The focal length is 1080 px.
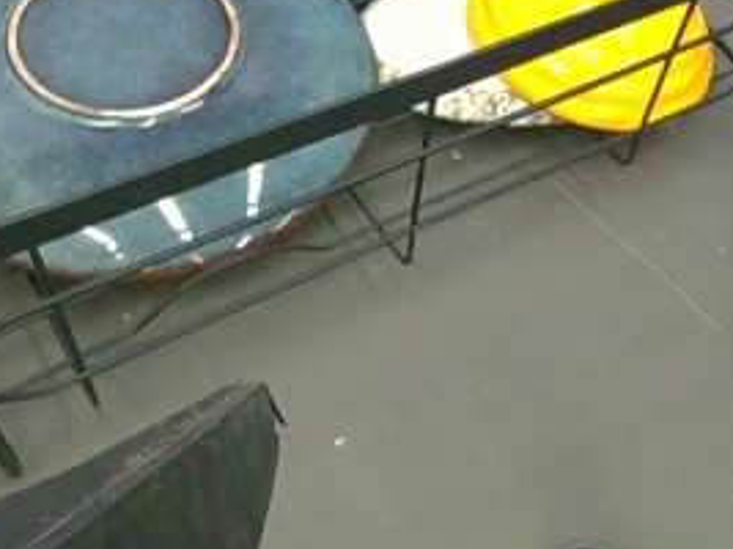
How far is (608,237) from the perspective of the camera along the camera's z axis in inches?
19.53

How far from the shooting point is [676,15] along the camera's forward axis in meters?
0.474

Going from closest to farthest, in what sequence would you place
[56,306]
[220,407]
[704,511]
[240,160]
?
[220,407] < [240,160] < [56,306] < [704,511]

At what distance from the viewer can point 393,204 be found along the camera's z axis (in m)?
0.506

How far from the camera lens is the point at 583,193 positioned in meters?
0.510

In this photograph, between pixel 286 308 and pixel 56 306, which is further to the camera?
pixel 286 308

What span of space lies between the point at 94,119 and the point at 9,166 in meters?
0.037

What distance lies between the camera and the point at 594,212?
1.655 ft

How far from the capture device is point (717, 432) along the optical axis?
0.438m

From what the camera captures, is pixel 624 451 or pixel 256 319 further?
pixel 256 319

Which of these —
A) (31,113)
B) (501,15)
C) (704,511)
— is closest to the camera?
(704,511)

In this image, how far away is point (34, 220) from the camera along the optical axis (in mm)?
317

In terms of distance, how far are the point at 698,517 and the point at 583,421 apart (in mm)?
62

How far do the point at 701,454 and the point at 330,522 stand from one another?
15.4 cm

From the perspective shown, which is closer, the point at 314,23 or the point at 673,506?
the point at 673,506

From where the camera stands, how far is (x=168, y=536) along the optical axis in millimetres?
119

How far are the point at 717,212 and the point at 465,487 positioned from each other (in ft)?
0.625

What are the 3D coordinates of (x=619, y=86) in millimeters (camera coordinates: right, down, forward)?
(114, -86, 476)

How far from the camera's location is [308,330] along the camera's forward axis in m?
0.469

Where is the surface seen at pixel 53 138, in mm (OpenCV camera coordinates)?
(-121, -54, 452)

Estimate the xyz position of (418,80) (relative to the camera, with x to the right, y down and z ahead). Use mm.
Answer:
(17, -63, 349)

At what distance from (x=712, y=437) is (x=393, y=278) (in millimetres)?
156

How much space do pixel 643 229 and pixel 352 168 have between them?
0.141m
